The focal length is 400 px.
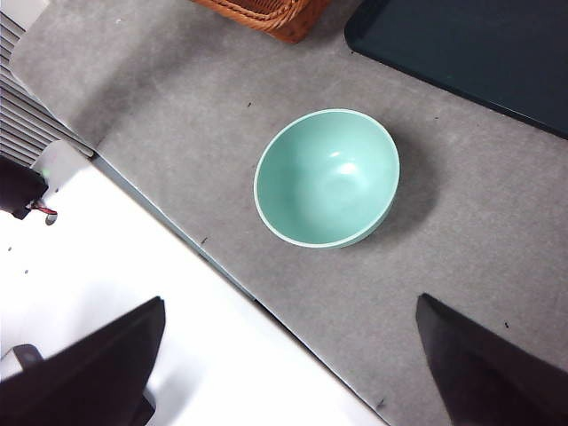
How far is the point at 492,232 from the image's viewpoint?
0.309m

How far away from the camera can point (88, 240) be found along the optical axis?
1.518 feet

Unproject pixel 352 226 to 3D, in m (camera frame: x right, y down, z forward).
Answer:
(0.053, 0.013, 0.344)

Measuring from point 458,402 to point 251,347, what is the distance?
273 mm

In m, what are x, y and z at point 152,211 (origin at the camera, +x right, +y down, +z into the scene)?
(-0.157, 0.000, 0.453)

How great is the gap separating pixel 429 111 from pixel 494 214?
109 mm

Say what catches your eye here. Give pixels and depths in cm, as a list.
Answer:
- bowl (326, 177): 37.0 cm

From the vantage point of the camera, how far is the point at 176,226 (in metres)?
0.426

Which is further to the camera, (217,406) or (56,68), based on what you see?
(56,68)

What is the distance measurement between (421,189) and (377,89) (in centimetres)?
11.4

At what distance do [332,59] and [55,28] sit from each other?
0.493m

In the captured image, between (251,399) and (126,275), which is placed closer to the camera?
(251,399)

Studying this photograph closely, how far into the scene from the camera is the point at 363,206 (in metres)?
0.349

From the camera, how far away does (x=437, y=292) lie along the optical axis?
30.9cm

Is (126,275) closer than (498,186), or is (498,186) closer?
(498,186)

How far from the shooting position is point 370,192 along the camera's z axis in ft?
1.148

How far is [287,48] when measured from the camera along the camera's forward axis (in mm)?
447

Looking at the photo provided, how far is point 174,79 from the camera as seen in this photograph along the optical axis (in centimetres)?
50.0
